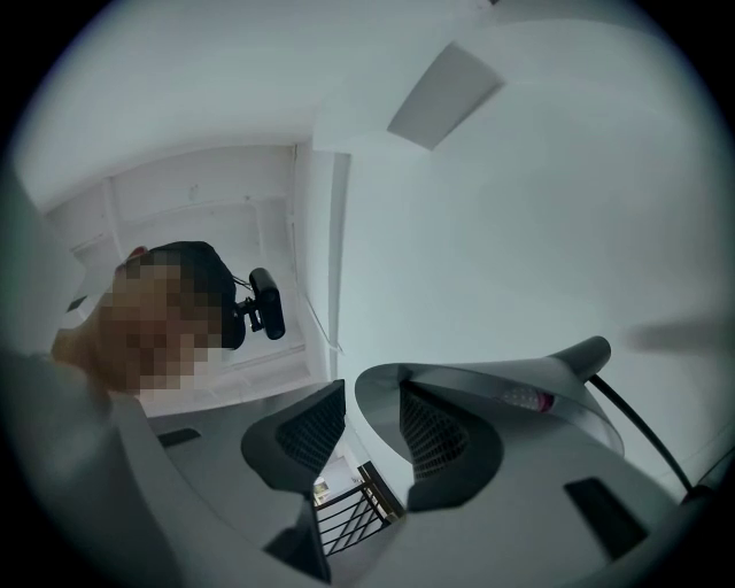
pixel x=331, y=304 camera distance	1041 mm
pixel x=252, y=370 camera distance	2482 mm
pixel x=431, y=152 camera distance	327 mm
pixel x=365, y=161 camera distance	534 mm
